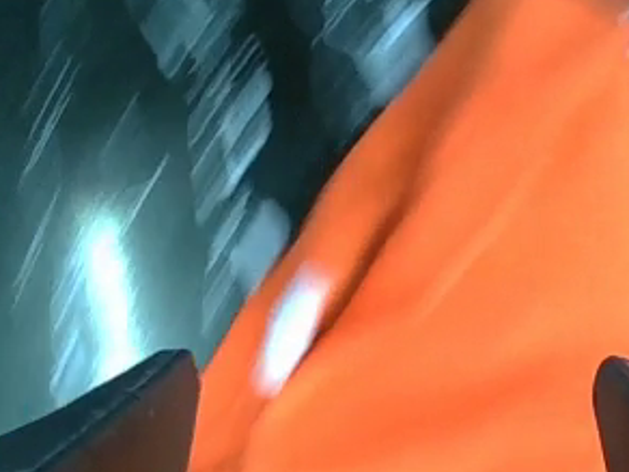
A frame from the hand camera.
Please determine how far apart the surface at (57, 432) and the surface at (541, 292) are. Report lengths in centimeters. 20.5
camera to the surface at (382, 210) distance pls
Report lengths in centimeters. 27.3
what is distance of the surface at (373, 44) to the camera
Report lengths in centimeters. 26.7
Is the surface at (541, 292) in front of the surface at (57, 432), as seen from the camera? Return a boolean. False
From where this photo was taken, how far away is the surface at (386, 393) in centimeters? 28.4
